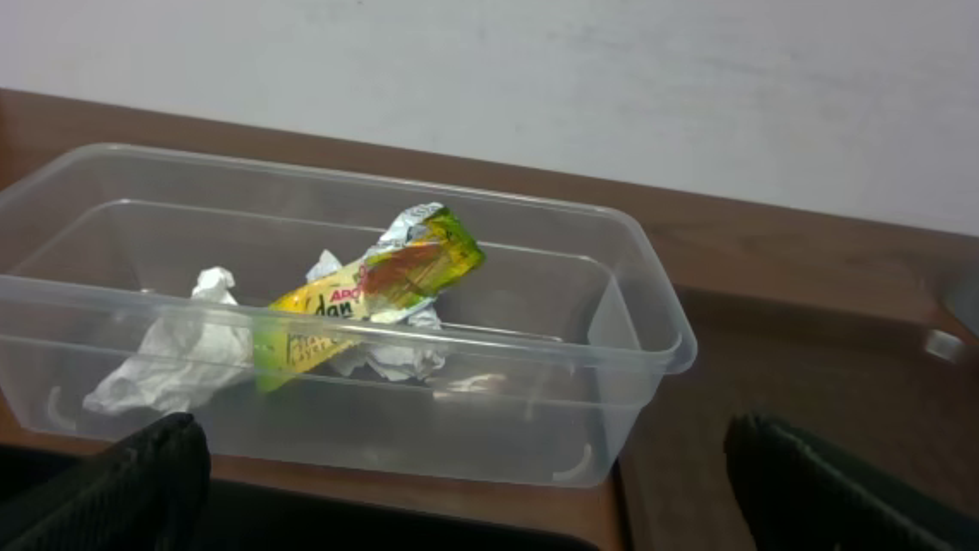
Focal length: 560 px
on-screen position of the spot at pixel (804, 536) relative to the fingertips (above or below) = Below.
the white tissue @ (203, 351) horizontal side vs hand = Left.
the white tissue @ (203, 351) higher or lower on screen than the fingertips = Higher.
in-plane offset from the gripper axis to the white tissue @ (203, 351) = Left by 4.2 in, then down by 2.7 in.
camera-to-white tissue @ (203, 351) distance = 8.9 in.
